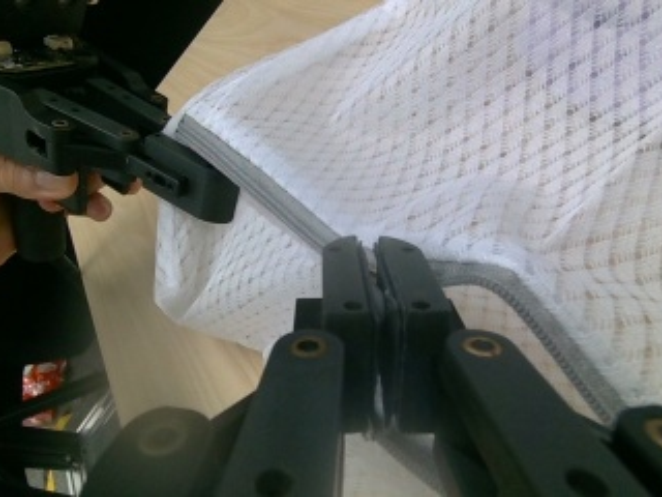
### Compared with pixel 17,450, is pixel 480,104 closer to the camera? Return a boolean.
True

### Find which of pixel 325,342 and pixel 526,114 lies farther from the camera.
Pixel 526,114.

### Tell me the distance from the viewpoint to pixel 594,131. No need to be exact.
151 mm.

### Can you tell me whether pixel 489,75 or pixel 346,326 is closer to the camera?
Pixel 346,326.

